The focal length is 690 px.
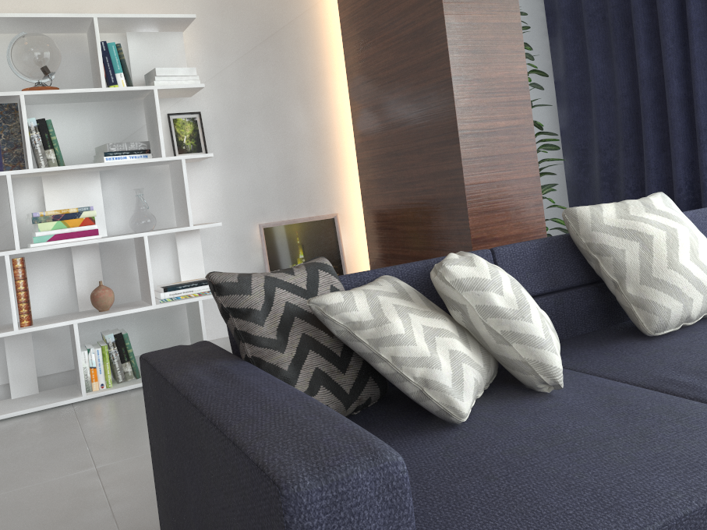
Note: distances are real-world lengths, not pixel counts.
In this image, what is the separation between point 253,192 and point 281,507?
3.18 metres

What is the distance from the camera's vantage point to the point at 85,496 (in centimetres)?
219

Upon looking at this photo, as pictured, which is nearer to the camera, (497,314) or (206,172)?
(497,314)

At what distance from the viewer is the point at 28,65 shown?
10.2ft

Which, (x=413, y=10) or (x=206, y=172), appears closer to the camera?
(x=413, y=10)

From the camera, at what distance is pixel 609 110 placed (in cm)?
437

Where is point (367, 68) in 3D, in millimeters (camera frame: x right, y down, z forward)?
(79, -1099, 3779)

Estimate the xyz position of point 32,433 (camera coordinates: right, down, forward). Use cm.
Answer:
(-131, 68, 290)

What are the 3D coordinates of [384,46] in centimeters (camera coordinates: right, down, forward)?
(17, -116, 358)

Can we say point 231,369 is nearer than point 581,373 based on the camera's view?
Yes

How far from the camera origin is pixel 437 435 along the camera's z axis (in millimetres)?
1419

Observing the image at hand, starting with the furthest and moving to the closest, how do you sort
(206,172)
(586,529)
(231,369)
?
(206,172), (231,369), (586,529)

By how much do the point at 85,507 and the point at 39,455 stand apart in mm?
625

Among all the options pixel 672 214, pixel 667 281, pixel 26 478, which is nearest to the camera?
pixel 667 281

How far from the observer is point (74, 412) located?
3.13 metres

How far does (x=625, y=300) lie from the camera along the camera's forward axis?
2.00 metres

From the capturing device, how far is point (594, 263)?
2.09 meters

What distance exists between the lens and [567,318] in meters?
2.14

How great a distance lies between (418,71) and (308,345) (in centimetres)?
217

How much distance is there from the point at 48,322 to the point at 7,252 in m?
0.38

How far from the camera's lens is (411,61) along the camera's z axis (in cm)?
338

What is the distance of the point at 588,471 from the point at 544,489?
10 centimetres

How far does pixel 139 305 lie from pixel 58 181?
738mm
